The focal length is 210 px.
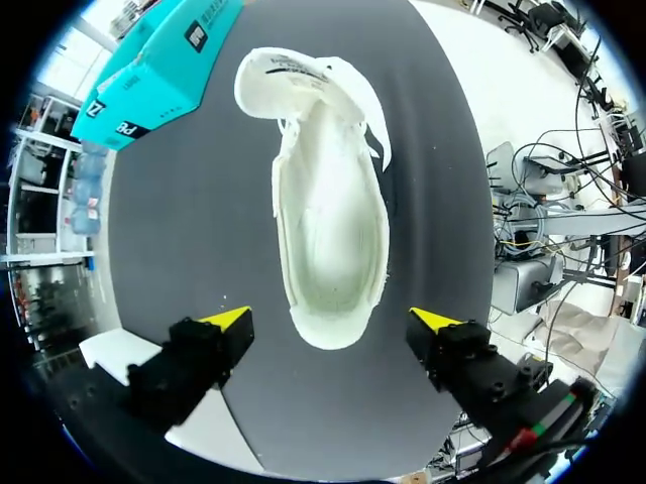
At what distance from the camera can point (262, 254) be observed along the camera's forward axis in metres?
0.239

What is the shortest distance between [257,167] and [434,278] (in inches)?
9.73

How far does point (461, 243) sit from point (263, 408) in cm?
37.3

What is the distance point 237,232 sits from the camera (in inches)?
9.52

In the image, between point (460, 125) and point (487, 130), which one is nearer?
point (460, 125)

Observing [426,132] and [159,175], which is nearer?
[426,132]

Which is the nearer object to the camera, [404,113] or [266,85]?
[266,85]

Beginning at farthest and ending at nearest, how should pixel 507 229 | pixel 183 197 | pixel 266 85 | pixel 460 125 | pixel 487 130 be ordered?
1. pixel 487 130
2. pixel 507 229
3. pixel 183 197
4. pixel 460 125
5. pixel 266 85

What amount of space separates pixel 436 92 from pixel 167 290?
0.498 m

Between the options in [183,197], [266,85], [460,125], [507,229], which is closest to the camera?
[266,85]

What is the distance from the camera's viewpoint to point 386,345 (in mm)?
226

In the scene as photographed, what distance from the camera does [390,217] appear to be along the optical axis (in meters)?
0.225

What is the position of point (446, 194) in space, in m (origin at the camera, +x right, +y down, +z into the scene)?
(0.139, -0.050, 0.219)

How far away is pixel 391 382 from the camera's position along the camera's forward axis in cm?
22.6

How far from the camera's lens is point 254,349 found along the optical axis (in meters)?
0.242

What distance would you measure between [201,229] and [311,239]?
0.535 feet

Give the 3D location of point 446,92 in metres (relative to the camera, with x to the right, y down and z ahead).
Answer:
(0.170, -0.208, 0.217)

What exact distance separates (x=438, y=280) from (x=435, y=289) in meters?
0.011

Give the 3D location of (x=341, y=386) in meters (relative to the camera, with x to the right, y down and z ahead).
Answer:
(0.018, 0.200, 0.232)

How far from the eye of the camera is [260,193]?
0.239 metres

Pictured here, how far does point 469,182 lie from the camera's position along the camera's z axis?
0.708 ft

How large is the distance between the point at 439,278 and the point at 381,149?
0.164 m

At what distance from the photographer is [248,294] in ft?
0.791
